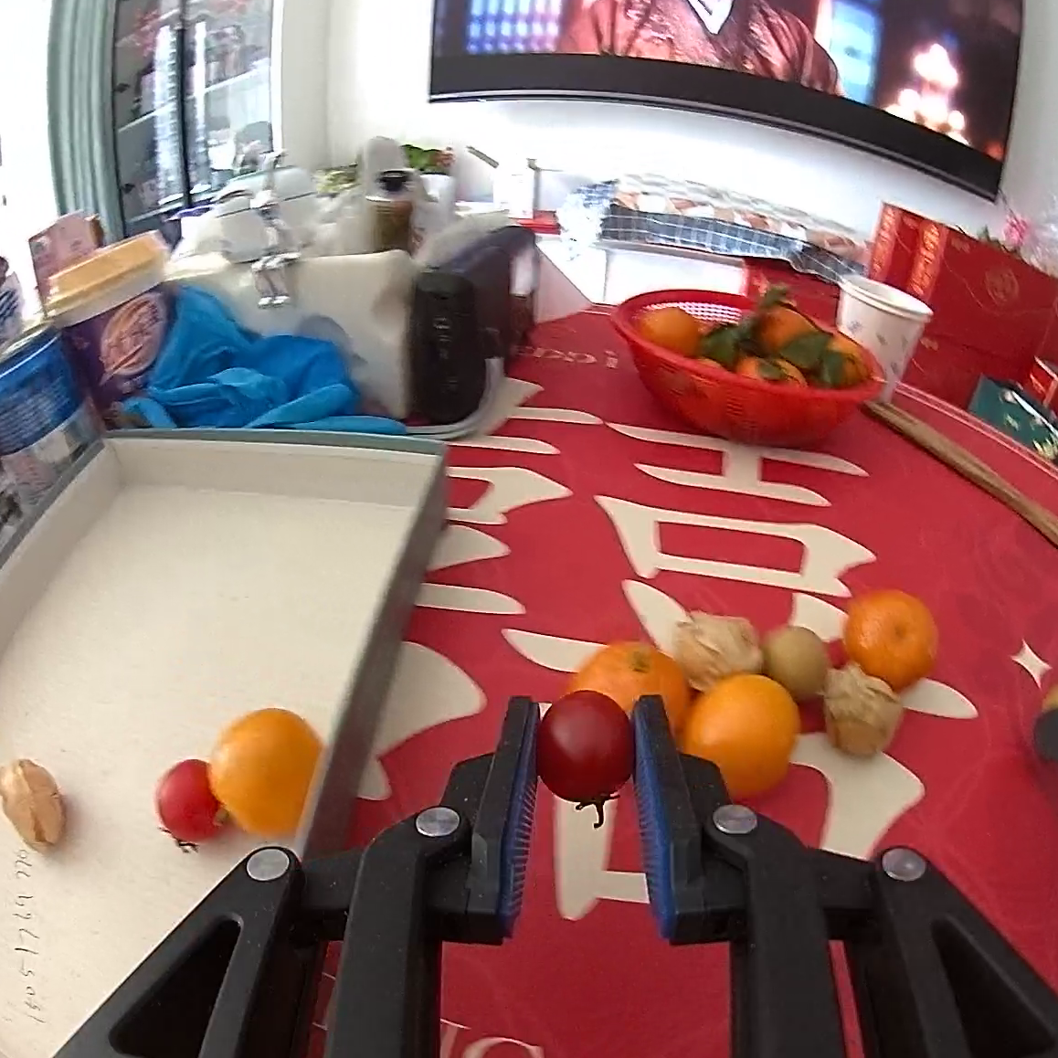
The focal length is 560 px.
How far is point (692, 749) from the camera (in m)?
0.15
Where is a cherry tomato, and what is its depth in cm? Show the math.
Position in the image: (583, 743)
Edge pixels: (554, 794), (619, 706)
Span in pixels = √((619 - 554)² + (794 - 706)²) = 109 px
True span ≈ 2.2 cm
Depth = focal length × true span / span in pixels = 560 × 2.2 / 109 = 11.3 cm
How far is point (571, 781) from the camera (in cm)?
10.5
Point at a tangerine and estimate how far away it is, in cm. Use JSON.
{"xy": [893, 640], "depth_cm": 17.0}
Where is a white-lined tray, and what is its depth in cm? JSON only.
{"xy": [196, 582], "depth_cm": 19.7}
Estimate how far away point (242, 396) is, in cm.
23.2
